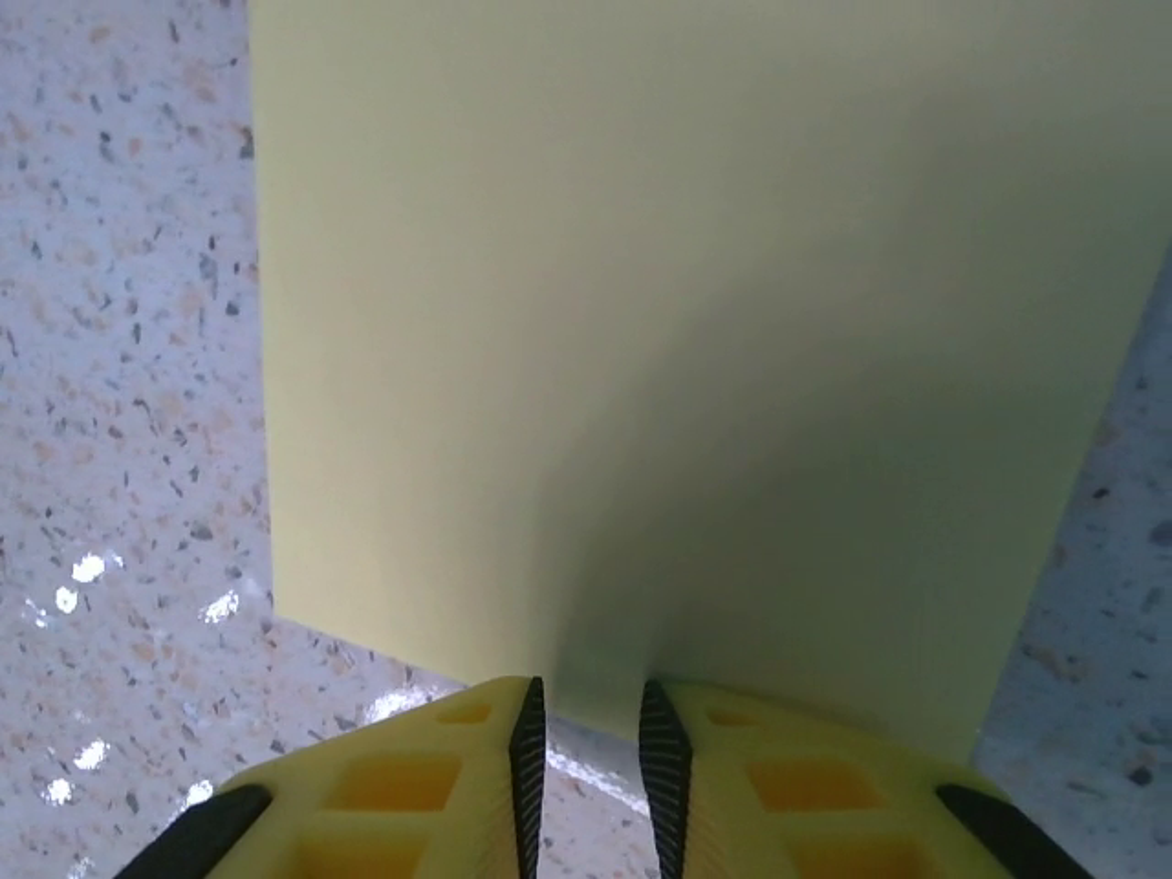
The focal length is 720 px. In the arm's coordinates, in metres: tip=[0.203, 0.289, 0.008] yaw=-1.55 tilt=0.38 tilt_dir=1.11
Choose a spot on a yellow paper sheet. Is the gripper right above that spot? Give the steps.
Yellow paper sheet: pixel (698, 325)
Where the gripper would land: (602, 707)
Gap right in the image ≈ 0.011 m
Gap up in the image ≈ 0.050 m
Image right, in the arm's axes = (cos(yaw), sin(yaw)) = (cos(-1.55), sin(-1.55)) = (0.021, -1.000)
Image up, in the arm's axes = (-sin(yaw), cos(yaw)) = (1.000, 0.021)
Move = gap right * image right + gap up * image up = 0.011 * (0.021, -1.000) + 0.050 * (1.000, 0.021) = (0.050, -0.010) m
Goal = tip + move = (0.203, 0.289) + (0.050, -0.010) = (0.253, 0.279) m
Length of the move = sqrt(0.050^2 + (-0.010)^2) = 0.051 m
Lined up (within 0.02 m)? 0.051 >= 0.02, so no
